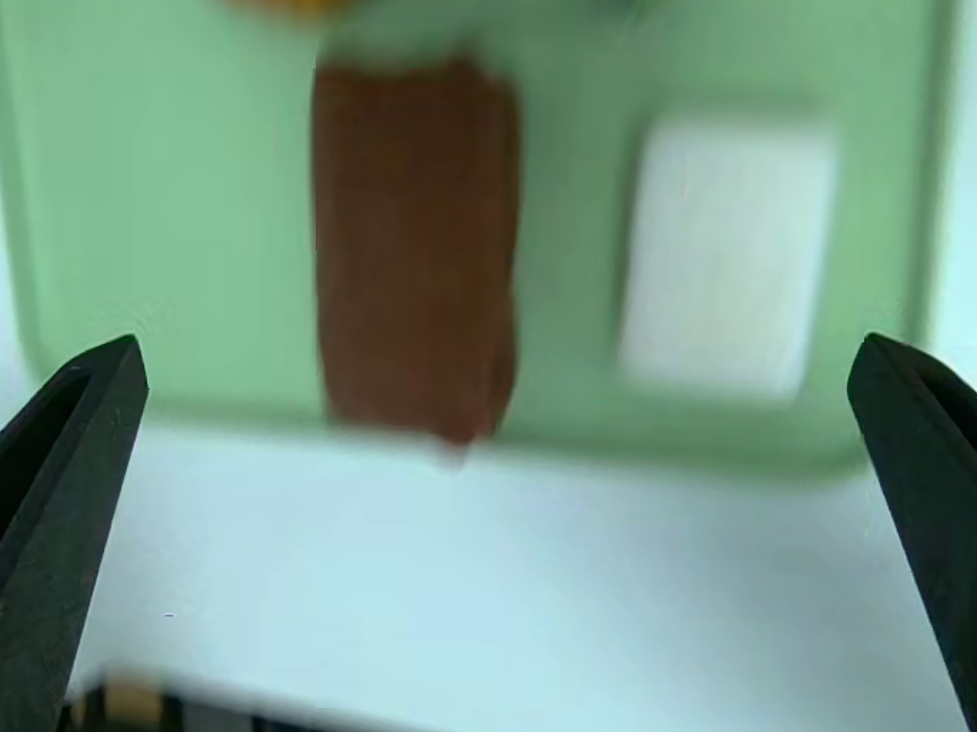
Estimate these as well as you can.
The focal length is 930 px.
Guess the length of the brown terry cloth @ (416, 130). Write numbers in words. Twelve centimetres.
